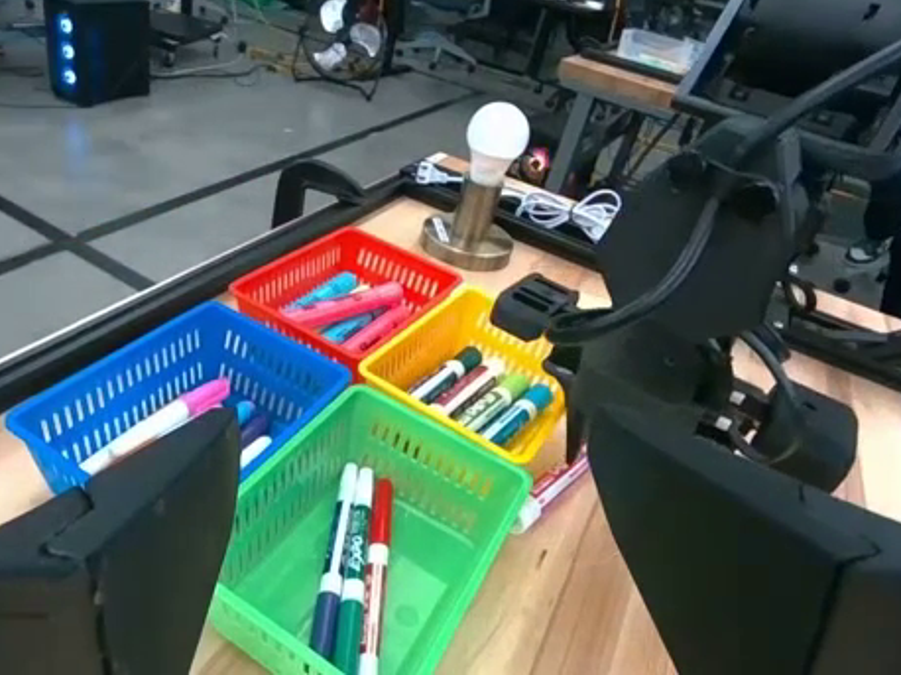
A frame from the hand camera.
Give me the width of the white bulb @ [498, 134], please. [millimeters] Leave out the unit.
54

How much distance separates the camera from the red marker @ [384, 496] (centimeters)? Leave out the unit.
36.6

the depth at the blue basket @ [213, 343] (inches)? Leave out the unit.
16.6

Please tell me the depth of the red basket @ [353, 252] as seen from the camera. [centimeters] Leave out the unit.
54.8

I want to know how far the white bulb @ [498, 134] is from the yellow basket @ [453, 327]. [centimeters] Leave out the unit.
22.2

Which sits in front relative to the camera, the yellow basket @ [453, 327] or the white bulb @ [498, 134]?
yellow basket

